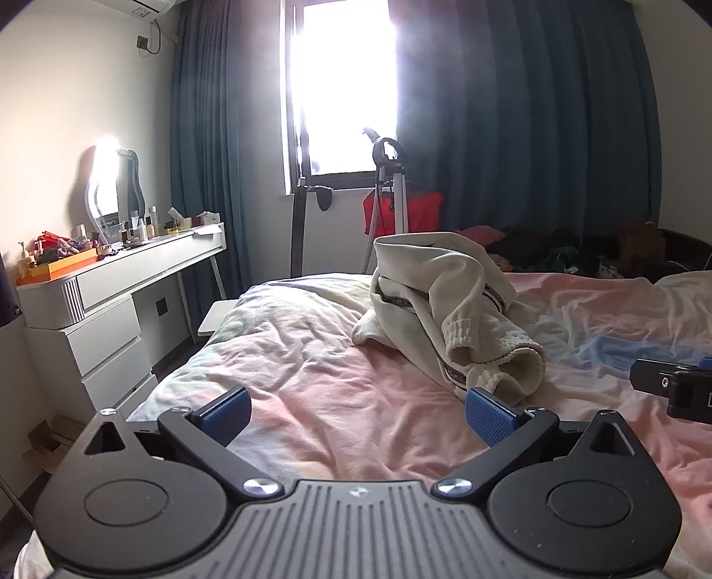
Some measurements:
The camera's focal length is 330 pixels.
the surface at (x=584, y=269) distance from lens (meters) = 1.30
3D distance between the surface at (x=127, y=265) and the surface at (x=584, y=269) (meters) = 1.99
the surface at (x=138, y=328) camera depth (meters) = 1.14
